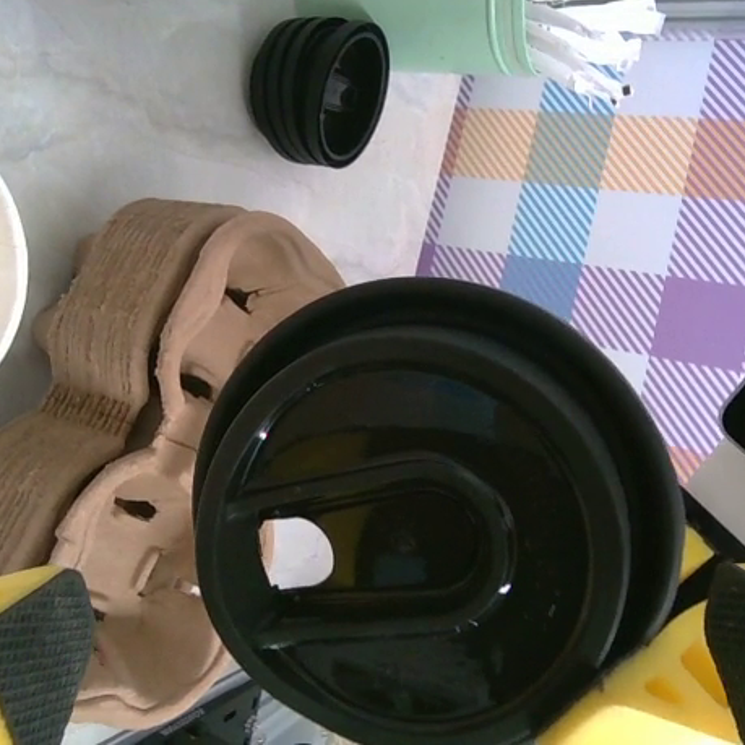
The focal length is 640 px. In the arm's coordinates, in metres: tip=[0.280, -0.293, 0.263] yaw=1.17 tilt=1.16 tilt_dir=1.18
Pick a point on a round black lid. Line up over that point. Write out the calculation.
Round black lid: at (435, 510)
Where the gripper would land: (217, 540)
Gap right in the picture ≈ 0.017 m
Gap up in the picture ≈ 0.004 m
Picture right, in the arm's axes = (cos(yaw), sin(yaw)) = (cos(1.17), sin(1.17)) = (0.390, 0.921)
Picture up, in the arm's axes = (-sin(yaw), cos(yaw)) = (-0.921, 0.390)
Move = gap right × picture right + gap up × picture up = 0.017 × (0.390, 0.921) + 0.004 × (-0.921, 0.390) = (0.003, 0.017) m
New position = tip + move = (0.280, -0.293) + (0.003, 0.017) = (0.283, -0.276) m
Distance to move = √(0.003² + 0.017²) = 0.017 m
Already lined up (within 0.02 m)? 0.017 < 0.02, so yes
